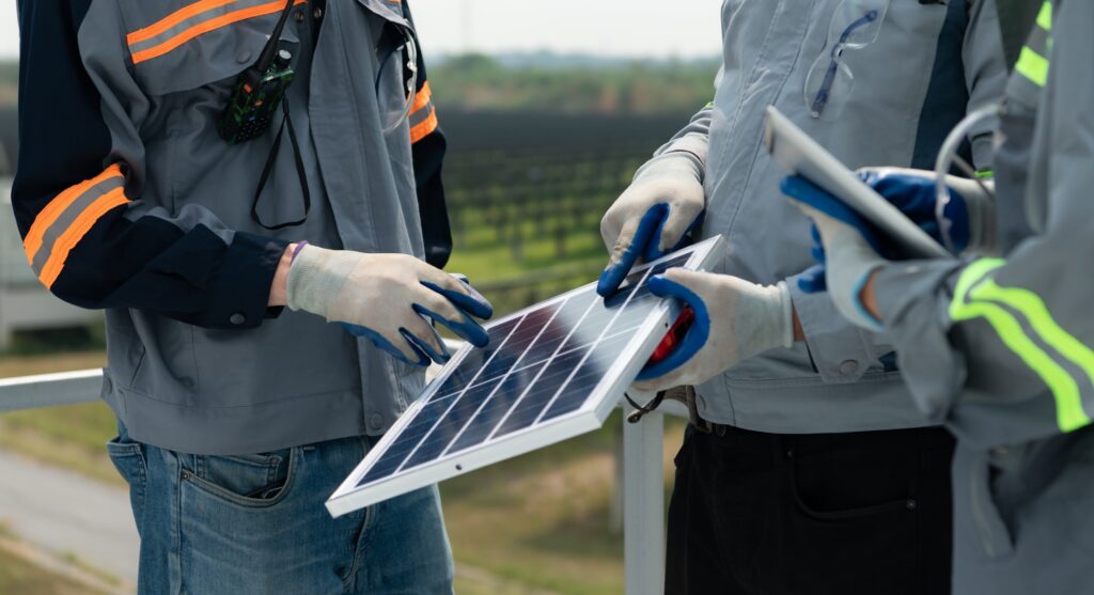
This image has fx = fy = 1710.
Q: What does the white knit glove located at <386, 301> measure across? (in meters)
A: Approximately 0.093 m.
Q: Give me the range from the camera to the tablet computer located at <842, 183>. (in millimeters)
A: Approximately 1339 mm.
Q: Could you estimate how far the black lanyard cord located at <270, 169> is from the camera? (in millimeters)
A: Approximately 1788 mm.
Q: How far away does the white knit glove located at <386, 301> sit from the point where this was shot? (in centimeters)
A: Approximately 169.5 cm.
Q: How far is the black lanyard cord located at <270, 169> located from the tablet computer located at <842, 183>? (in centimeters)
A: Approximately 68.9 cm.
